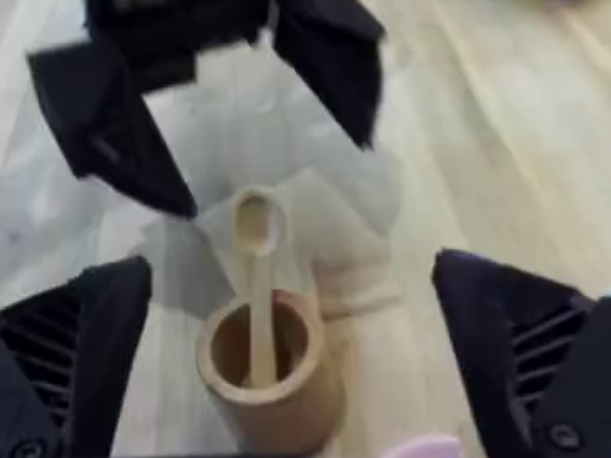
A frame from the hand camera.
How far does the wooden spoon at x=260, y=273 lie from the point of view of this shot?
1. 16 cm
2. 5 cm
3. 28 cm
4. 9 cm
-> 3
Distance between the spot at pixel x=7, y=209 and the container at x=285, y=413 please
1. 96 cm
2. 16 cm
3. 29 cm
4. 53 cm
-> 3
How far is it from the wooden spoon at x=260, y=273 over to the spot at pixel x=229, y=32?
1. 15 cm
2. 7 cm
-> 1
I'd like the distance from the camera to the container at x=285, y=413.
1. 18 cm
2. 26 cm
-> 2
